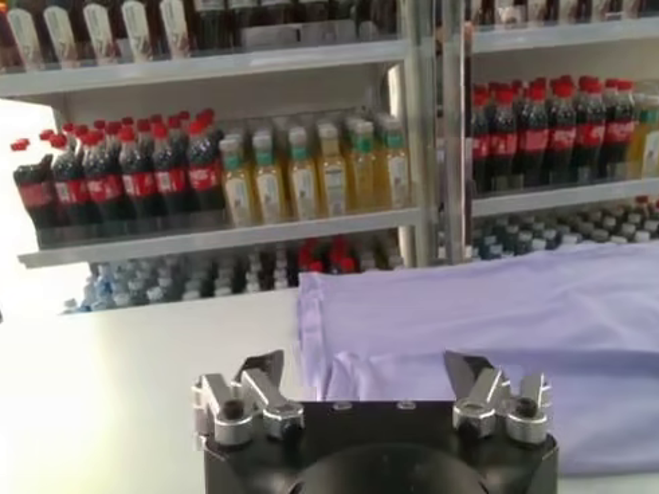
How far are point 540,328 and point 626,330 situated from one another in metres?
0.065

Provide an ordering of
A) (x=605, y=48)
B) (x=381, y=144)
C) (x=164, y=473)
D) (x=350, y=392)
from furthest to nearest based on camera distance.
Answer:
(x=605, y=48) → (x=381, y=144) → (x=350, y=392) → (x=164, y=473)

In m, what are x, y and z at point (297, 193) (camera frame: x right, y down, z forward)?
(-0.072, -0.118, 0.996)

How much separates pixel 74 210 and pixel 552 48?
1343mm

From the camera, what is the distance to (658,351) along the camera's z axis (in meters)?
0.312

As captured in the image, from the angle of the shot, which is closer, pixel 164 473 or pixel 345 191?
pixel 164 473

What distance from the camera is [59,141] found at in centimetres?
99.0

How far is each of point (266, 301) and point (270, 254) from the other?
31.12 inches

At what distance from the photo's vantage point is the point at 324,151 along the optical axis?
97.9cm

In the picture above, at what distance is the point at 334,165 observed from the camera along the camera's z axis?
984 mm

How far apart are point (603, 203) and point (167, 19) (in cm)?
125.3

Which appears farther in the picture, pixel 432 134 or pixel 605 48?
pixel 605 48

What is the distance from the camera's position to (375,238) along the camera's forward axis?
1.264 meters

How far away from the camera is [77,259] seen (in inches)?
38.49

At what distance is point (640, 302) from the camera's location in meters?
0.386

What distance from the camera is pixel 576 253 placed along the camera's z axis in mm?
495

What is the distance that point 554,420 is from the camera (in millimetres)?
269

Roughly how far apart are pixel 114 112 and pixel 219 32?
504 millimetres

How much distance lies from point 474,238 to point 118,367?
1.047 m

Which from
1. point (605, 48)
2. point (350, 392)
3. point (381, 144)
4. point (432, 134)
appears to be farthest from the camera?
point (605, 48)

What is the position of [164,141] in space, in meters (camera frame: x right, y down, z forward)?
(-0.353, -0.225, 0.956)

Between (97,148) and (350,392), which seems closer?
(350,392)

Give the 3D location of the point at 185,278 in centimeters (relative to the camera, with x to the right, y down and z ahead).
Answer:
(-37.1, 8.2, 115.2)
